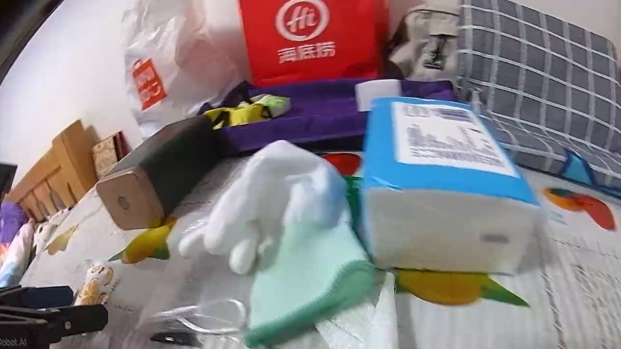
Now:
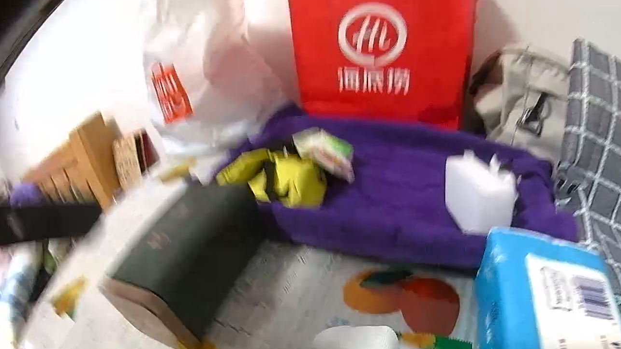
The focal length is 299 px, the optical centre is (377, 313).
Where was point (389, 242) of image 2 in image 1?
[306, 130]
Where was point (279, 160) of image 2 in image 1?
[233, 110]
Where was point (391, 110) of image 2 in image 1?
[322, 73]
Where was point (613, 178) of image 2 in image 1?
[508, 83]
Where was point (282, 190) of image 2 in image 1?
[234, 126]
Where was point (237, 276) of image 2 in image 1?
[199, 176]
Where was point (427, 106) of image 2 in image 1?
[350, 64]
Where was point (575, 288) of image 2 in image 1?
[436, 111]
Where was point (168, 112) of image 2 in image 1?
[145, 98]
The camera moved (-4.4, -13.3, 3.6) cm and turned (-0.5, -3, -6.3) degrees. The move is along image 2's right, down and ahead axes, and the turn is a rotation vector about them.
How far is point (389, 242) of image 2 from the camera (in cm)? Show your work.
In image 1: (306, 130)
Lens distortion: too large to triangulate
Depth ≈ 20.7 cm
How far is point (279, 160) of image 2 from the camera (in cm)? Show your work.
In image 1: (233, 110)
Lens distortion: too large to triangulate
Depth ≈ 27.2 cm
